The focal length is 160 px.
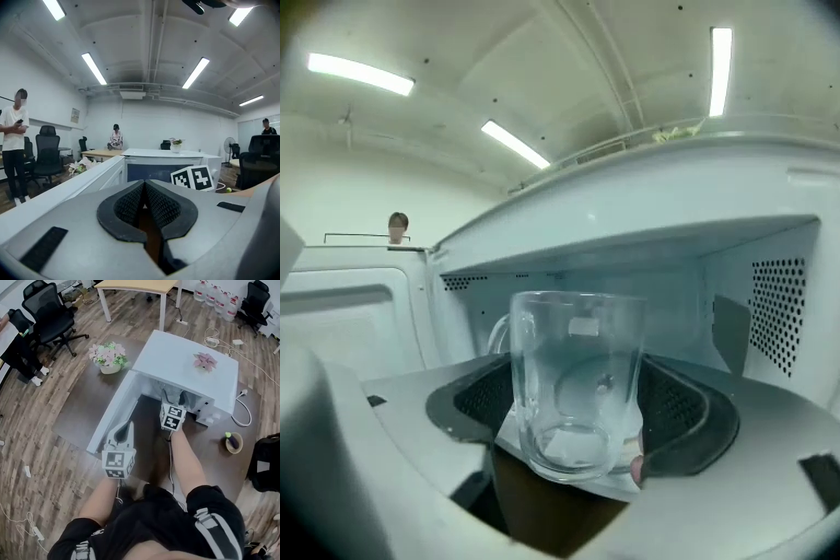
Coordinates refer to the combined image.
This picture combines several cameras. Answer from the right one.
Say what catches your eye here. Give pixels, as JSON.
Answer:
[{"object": "white microwave", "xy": [798, 218]}, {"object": "clear glass cup", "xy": [575, 382]}]

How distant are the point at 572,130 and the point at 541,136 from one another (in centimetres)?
53.8

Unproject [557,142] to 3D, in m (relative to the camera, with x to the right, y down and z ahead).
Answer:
(-0.106, -2.524, 2.507)

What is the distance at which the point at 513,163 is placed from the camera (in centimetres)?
293.8

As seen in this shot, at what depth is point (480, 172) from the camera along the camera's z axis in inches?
102.42

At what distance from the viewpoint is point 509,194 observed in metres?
3.709

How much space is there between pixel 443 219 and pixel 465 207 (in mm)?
505

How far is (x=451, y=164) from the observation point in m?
2.391

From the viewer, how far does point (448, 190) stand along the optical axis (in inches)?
98.93

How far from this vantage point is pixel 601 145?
2070 mm

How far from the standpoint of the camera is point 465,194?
2817mm

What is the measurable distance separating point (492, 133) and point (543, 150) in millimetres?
1358

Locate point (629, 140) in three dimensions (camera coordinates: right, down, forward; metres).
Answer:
(1.118, -2.374, 2.143)

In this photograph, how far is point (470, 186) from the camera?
2.888 metres

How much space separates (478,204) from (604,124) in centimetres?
279.3
